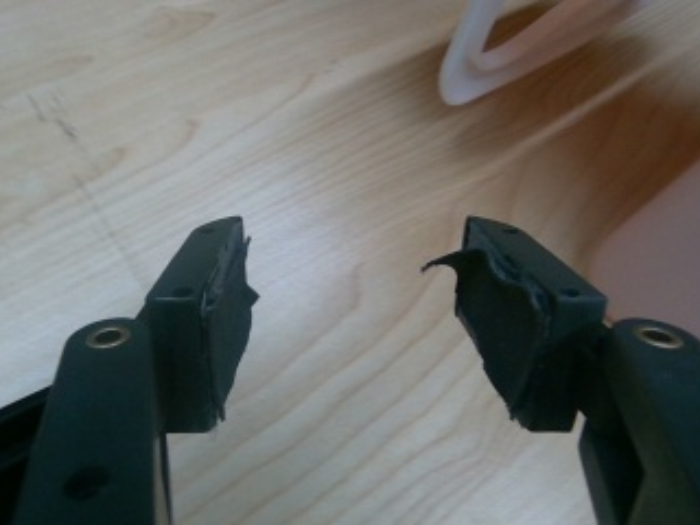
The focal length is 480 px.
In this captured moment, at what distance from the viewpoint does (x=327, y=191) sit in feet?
0.66

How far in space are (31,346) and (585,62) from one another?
31.0 centimetres

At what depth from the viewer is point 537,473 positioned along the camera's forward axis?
0.16 m

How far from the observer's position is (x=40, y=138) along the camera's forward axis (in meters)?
0.19

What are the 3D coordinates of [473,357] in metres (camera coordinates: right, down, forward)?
(0.045, 0.035, 0.177)

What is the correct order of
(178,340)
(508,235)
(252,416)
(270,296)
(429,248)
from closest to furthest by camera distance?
1. (178,340)
2. (508,235)
3. (252,416)
4. (270,296)
5. (429,248)

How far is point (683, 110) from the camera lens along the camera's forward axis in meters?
0.28

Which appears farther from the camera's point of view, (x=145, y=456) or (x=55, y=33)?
(x=55, y=33)

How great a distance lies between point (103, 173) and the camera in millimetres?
183

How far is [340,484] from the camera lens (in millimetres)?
147

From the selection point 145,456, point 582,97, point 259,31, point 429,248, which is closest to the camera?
point 145,456

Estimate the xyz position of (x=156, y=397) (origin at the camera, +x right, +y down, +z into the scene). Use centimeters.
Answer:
(-2.6, 1.8, 6.3)

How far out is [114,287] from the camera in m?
0.16

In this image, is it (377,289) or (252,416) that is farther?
(377,289)

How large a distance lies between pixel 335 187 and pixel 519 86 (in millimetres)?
128

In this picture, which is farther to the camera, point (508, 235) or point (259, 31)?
point (259, 31)

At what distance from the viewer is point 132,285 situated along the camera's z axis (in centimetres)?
16.4

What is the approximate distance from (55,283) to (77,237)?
1.9cm

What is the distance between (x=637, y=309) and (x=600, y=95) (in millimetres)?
139

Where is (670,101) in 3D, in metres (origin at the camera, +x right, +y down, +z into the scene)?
(0.180, -0.091, 0.278)

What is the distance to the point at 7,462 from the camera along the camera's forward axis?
0.06m

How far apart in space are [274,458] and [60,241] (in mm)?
109

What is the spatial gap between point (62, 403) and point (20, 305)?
4.77 inches
